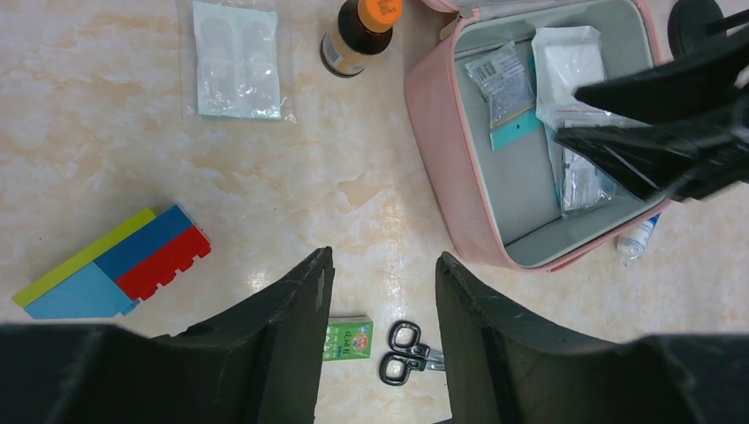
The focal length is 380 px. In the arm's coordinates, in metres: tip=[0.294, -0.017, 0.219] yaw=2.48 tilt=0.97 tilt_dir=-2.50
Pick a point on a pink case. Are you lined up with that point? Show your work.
Pink case: at (433, 92)
Going straight down, the gripper lands at: (298, 243)
Offset right in the image ≈ 0.102 m
Offset up in the image ≈ 0.130 m
Image right, in the arm's axes = (cos(yaw), sin(yaw)) = (cos(2.48), sin(2.48)) = (-0.789, 0.614)
Image up, in the arm's axes = (-sin(yaw), cos(yaw)) = (-0.614, -0.789)
Move = offset right × image right + offset up × image up = 0.102 × (-0.789, 0.614) + 0.130 × (-0.614, -0.789) = (-0.160, -0.040) m
New position = tip + move = (0.294, -0.017) + (-0.160, -0.040) = (0.134, -0.057) m
Length of the move = √((-0.160)² + (-0.040)²) = 0.165 m
Lined up (within 0.02 m)? 0.165 ≥ 0.02, so no
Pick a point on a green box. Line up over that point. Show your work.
Green box: at (350, 330)
Going straight down, the gripper lands at: (298, 243)
Offset right in the image ≈ 0.044 m
Offset up in the image ≈ -0.077 m
Image right, in the arm's axes = (cos(yaw), sin(yaw)) = (cos(2.48), sin(2.48)) = (-0.789, 0.614)
Image up, in the arm's axes = (-sin(yaw), cos(yaw)) = (-0.614, -0.789)
Move = offset right × image right + offset up × image up = 0.044 × (-0.789, 0.614) + (-0.077) × (-0.614, -0.789) = (0.013, 0.088) m
New position = tip + move = (0.294, -0.017) + (0.013, 0.088) = (0.307, 0.071) m
Length of the move = √(0.013² + 0.088²) = 0.089 m
Lined up before the move (within 0.02 m)? 0.089 ≥ 0.02, so no
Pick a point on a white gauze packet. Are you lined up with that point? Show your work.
White gauze packet: at (235, 31)
Going straight down, the gripper lands at: (298, 243)
Offset right in the image ≈ -0.057 m
Offset up in the image ≈ 0.175 m
Image right, in the arm's axes = (cos(yaw), sin(yaw)) = (cos(2.48), sin(2.48)) = (-0.789, 0.614)
Image up, in the arm's axes = (-sin(yaw), cos(yaw)) = (-0.614, -0.789)
Move = offset right × image right + offset up × image up = -0.057 × (-0.789, 0.614) + 0.175 × (-0.614, -0.789) = (-0.062, -0.173) m
New position = tip + move = (0.294, -0.017) + (-0.062, -0.173) = (0.232, -0.190) m
Length of the move = √((-0.062)² + (-0.173)²) = 0.184 m
Lined up (within 0.02 m)? 0.184 ≥ 0.02, so no
